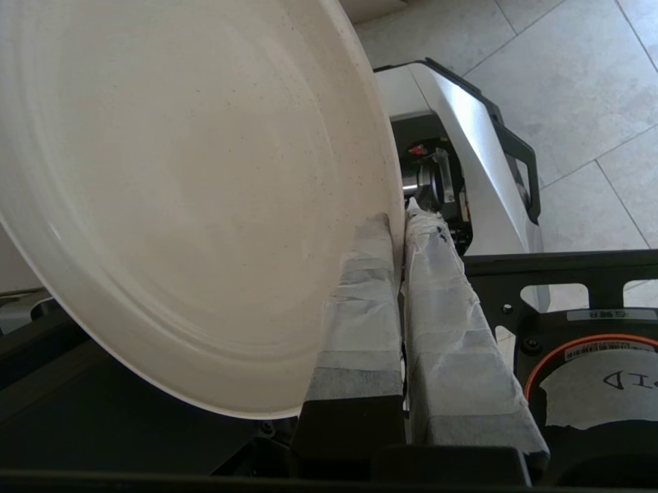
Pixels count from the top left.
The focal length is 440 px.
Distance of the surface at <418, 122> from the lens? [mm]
836 millimeters
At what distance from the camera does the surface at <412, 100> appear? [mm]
816 millimeters
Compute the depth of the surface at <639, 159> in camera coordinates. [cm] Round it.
91 centimeters
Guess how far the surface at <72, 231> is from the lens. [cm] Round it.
23 centimeters
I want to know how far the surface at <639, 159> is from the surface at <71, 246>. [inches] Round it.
42 inches
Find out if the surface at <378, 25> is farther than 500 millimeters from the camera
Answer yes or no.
yes
